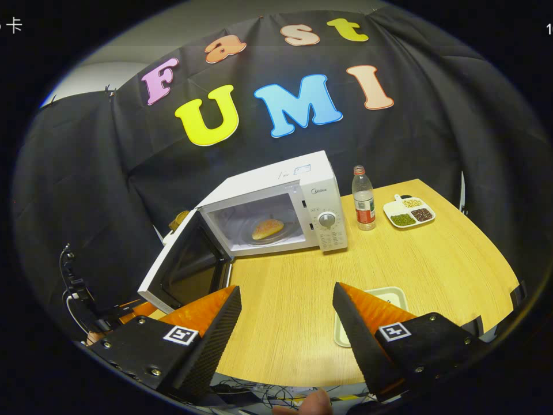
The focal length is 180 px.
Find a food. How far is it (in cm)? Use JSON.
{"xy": [269, 226], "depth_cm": 66.2}
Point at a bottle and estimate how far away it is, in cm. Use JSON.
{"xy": [361, 182], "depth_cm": 46.7}
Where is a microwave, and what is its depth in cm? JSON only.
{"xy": [287, 192], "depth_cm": 45.8}
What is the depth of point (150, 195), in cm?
87.4
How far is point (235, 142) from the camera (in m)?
0.760
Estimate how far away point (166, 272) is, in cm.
29.8
